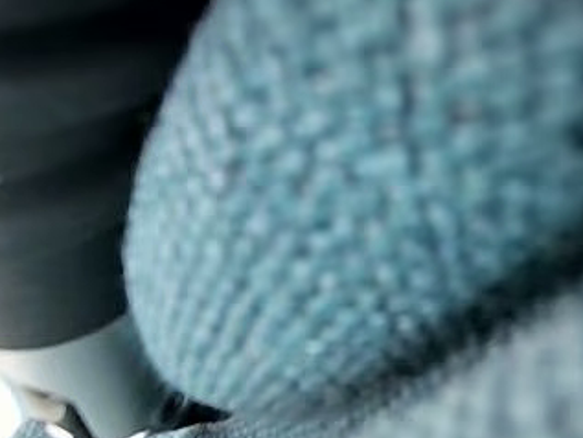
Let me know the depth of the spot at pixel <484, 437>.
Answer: 0.041 metres
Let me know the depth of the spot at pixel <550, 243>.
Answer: 0.040 metres
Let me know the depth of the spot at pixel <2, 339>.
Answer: 0.087 metres
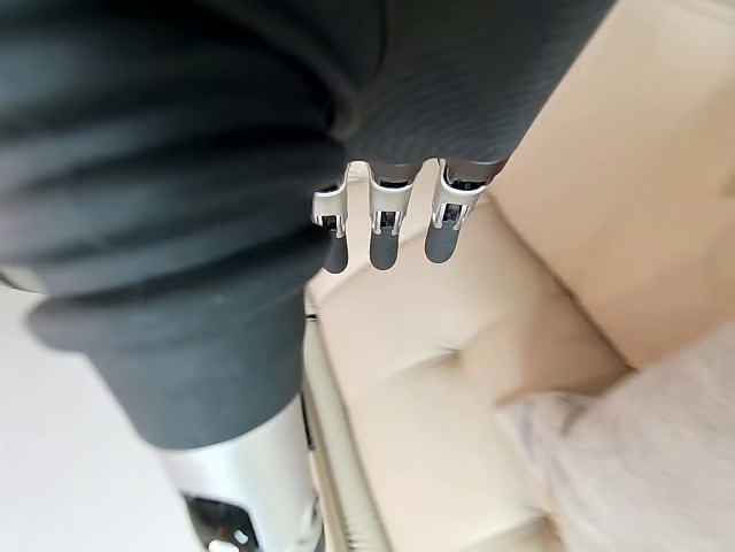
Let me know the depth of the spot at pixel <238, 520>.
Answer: 0.066 metres
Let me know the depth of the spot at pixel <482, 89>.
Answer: 0.064 metres
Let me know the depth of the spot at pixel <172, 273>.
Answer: 0.048 metres
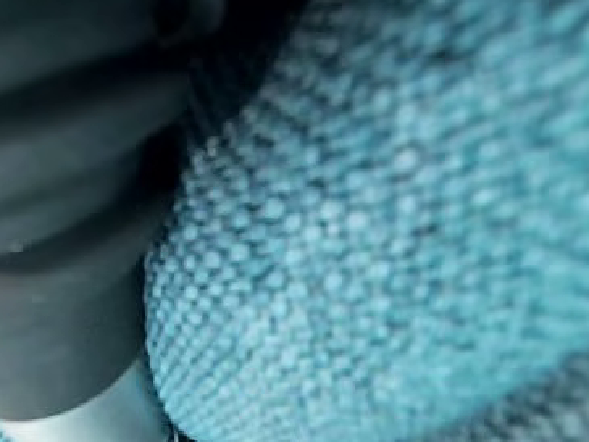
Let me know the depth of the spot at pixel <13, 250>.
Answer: 0.042 metres
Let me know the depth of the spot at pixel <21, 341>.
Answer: 0.045 metres
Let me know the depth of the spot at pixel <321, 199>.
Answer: 0.044 metres
